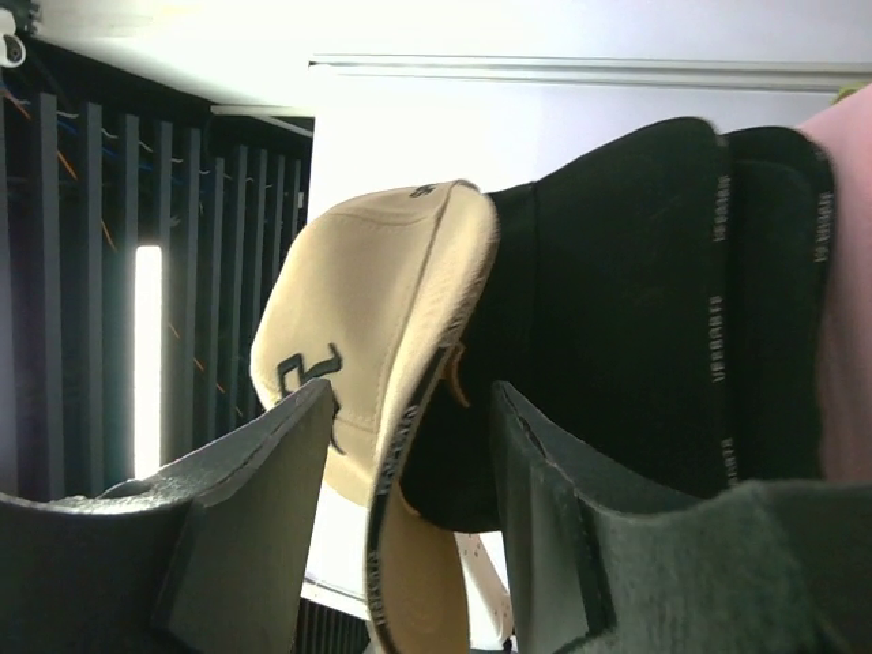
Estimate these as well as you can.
The distance separating the beige cap at pixel 379,285 from the fingertips is 6 cm.
